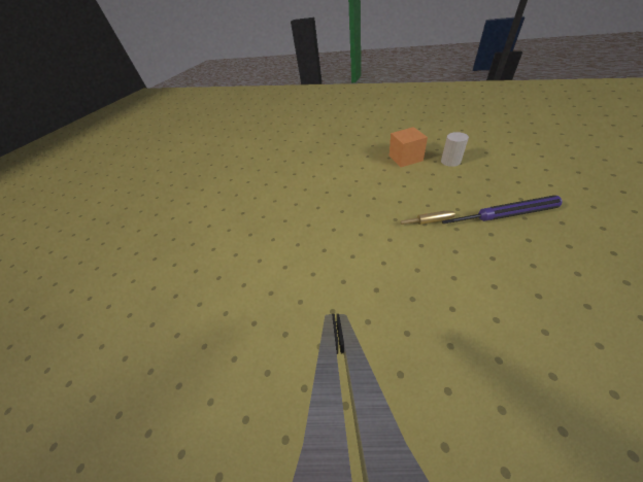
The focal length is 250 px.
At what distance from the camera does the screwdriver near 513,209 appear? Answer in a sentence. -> From the look of it, the screwdriver near 513,209 is 23.0 cm from the camera.
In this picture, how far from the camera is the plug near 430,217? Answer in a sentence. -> In this image, the depth of the plug near 430,217 is roughly 24.1 cm.
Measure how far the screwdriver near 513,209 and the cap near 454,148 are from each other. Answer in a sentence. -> The vector from the screwdriver near 513,209 to the cap near 454,148 has a length of 9.8 cm.
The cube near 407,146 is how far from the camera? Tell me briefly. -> The cube near 407,146 sits 29.6 cm from the camera.
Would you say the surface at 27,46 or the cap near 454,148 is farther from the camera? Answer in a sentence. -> Of the surface at 27,46 and the cap near 454,148, the more remote from the camera is the surface at 27,46.
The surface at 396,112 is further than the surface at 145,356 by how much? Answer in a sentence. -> The front-to-back separation from the surface at 145,356 back to the surface at 396,112 is 22.5 cm.
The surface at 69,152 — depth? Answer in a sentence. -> In camera coordinates, the surface at 69,152 has a depth of 49.1 cm.
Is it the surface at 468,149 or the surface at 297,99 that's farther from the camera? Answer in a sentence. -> Out of the surface at 468,149 and the surface at 297,99, the one further from the camera is the surface at 297,99.
